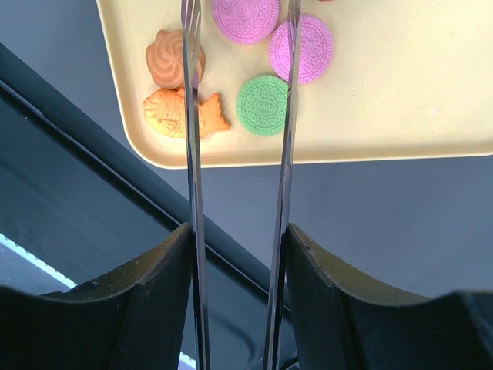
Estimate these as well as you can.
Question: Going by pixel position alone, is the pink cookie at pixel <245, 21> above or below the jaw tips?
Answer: above

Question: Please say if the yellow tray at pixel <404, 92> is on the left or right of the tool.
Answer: right

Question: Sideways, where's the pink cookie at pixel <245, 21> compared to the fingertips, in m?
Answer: right: 0.003 metres

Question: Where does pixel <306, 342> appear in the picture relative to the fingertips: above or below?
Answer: below

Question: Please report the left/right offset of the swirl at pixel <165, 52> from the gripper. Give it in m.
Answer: left: 0.052 metres

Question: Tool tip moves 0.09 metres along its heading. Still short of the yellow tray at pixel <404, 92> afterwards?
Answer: yep

